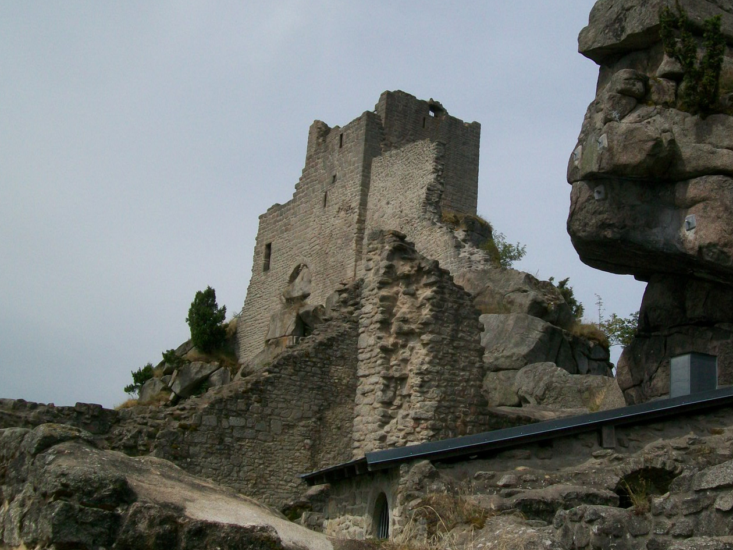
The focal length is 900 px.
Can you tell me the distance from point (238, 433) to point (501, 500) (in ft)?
24.5

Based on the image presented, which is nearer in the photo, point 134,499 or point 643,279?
point 134,499

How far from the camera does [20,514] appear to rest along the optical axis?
459 cm

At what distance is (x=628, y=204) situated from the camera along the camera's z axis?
14.7 meters

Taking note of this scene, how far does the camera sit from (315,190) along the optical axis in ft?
115

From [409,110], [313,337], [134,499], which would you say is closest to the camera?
[134,499]

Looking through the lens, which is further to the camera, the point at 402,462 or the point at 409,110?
the point at 409,110

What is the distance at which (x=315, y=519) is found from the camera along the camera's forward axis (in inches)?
512

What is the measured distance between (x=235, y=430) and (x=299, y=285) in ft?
60.1

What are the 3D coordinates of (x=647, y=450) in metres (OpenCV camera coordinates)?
(3.38, 2.12, 10.76)

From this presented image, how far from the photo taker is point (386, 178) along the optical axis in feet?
104

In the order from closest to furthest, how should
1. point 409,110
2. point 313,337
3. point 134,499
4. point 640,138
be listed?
point 134,499
point 640,138
point 313,337
point 409,110

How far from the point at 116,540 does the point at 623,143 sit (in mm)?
11736

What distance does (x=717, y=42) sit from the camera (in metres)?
14.2

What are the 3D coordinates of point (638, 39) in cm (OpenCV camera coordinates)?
(483, -418, 1578)

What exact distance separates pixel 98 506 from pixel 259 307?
3127 cm

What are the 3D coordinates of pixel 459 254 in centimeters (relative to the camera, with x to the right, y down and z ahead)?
(277, -62, 2668)

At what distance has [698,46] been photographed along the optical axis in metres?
15.1

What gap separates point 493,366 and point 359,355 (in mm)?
6857

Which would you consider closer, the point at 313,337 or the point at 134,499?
the point at 134,499

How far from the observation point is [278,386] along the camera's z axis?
16.4 metres

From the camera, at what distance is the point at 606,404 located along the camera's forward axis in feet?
57.9

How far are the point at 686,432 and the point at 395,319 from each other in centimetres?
512
